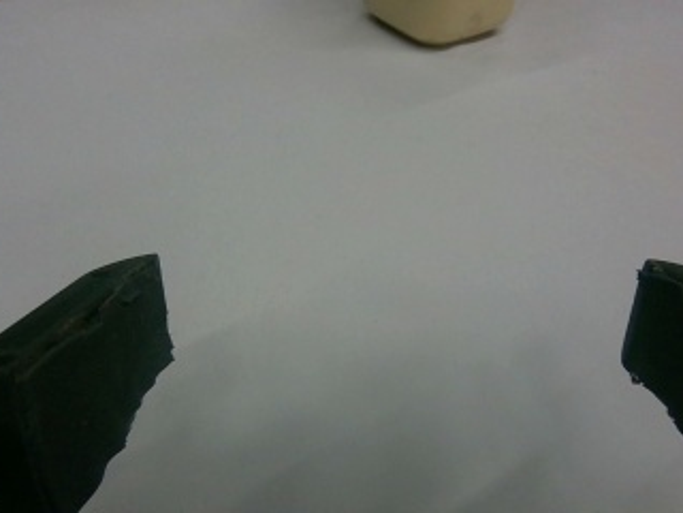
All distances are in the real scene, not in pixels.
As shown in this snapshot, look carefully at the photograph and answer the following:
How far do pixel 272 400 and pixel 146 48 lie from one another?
24.0 centimetres

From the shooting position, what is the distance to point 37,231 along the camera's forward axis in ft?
0.580

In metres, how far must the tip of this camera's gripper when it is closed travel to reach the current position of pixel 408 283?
0.055

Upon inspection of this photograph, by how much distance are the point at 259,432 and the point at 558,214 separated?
0.148m

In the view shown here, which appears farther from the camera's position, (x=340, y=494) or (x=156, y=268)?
(x=340, y=494)

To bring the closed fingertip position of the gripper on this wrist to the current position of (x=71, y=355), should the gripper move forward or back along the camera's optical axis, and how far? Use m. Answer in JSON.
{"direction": "back", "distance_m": 0.050}

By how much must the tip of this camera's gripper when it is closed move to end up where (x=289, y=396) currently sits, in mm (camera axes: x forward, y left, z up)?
(24, 28, -34)

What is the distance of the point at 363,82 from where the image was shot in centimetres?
26.2

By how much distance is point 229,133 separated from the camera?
0.224 m

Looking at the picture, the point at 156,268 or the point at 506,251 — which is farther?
the point at 506,251

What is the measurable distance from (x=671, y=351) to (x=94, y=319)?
0.307 feet

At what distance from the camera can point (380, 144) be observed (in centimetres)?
22.3

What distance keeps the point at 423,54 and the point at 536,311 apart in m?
0.194

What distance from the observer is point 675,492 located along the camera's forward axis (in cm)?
12.2

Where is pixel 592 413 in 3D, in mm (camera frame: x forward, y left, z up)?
(136, -75, -47)

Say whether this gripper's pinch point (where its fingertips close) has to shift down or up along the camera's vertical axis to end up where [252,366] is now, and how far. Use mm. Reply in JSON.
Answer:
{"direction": "down", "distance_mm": 26}

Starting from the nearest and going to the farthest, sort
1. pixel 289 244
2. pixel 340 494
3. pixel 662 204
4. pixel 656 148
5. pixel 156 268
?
pixel 156 268 < pixel 340 494 < pixel 289 244 < pixel 662 204 < pixel 656 148

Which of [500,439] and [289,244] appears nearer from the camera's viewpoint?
[500,439]

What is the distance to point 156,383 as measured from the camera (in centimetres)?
13.8

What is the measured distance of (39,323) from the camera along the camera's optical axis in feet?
0.213

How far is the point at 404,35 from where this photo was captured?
30.6 centimetres

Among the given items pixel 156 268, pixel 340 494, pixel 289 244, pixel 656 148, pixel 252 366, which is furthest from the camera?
pixel 656 148

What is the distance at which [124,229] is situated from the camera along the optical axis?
0.179 meters

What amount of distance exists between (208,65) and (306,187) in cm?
12.2

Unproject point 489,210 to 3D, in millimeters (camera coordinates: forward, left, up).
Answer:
(194, -63, 19)

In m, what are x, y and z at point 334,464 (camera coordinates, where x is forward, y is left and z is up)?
(0.124, 0.002, -0.056)

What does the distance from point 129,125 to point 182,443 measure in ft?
0.531
